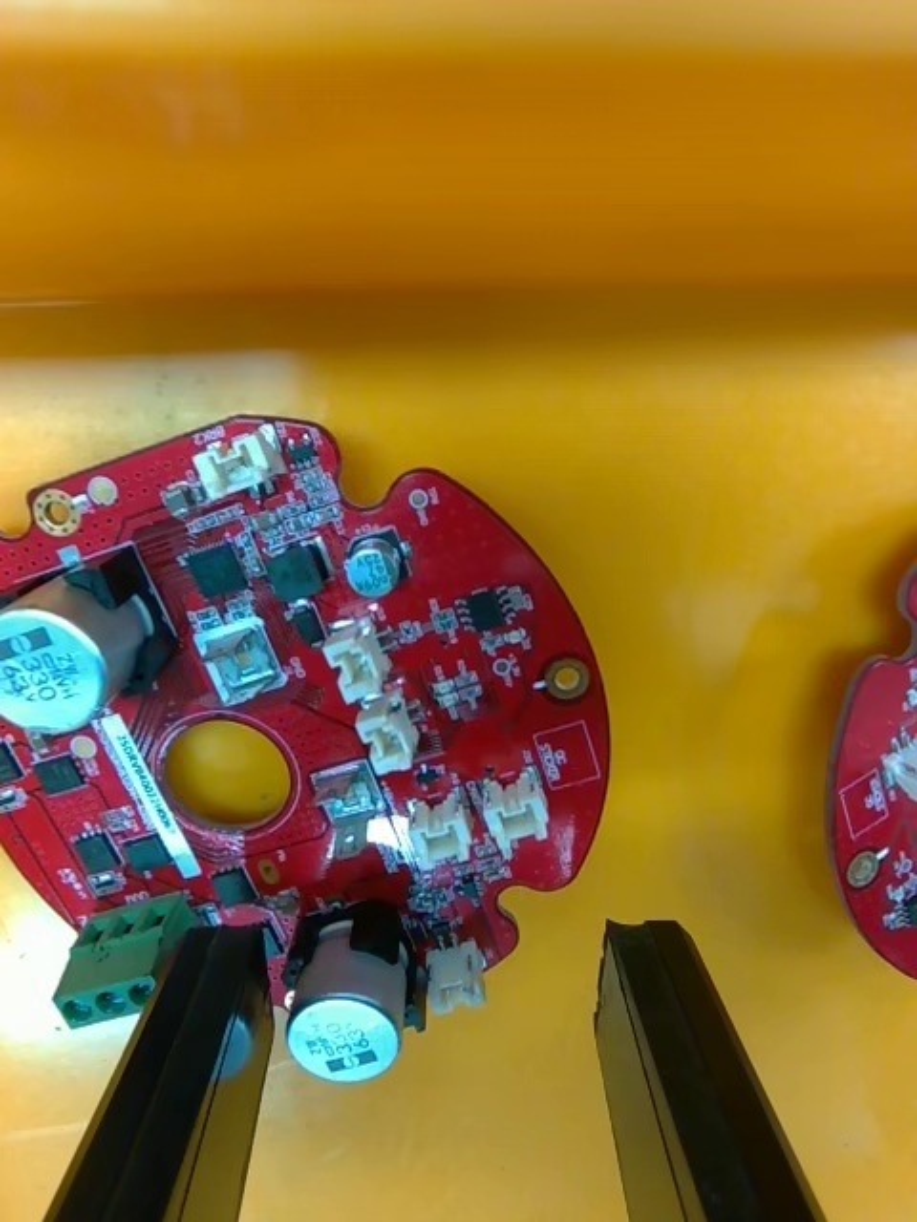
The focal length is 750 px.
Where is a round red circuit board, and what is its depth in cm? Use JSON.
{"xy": [287, 705], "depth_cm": 10.3}
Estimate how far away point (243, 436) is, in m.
0.091
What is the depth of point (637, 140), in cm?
9.9
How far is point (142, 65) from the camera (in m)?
0.090
